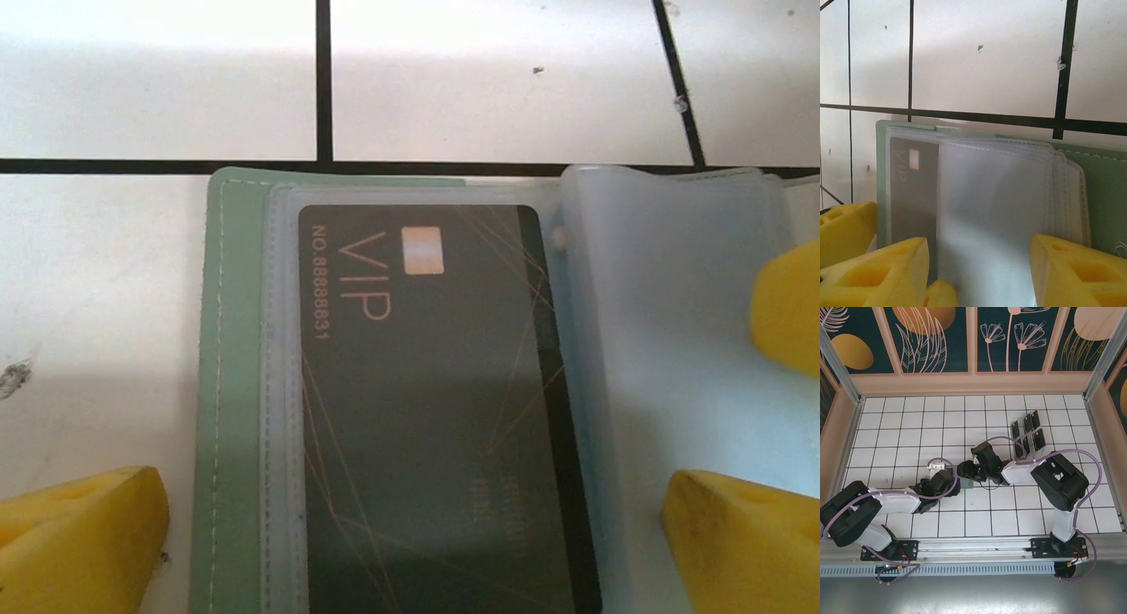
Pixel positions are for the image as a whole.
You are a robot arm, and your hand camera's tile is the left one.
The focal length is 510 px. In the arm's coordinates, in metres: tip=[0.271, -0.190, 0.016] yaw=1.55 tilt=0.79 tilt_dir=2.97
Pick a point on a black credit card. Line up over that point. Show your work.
Black credit card: at (429, 422)
Going straight down, the gripper lands at: (415, 494)
Offset right in the picture: about 0.003 m
Offset up in the picture: about 0.013 m
Picture right, in the arm's axes = (cos(yaw), sin(yaw)) = (cos(1.55), sin(1.55)) = (0.021, 1.000)
Picture up, in the arm's axes = (-sin(yaw), cos(yaw)) = (-1.000, 0.021)
Move = offset right * picture right + offset up * picture up = 0.003 * (0.021, 1.000) + 0.013 * (-1.000, 0.021) = (-0.013, 0.003) m
New position = tip + move = (0.271, -0.190) + (-0.013, 0.003) = (0.258, -0.187) m
Distance to move = sqrt((-0.013)^2 + 0.003^2) = 0.013 m
Lined up before the move (within 0.02 m)? 0.013 < 0.02, so yes
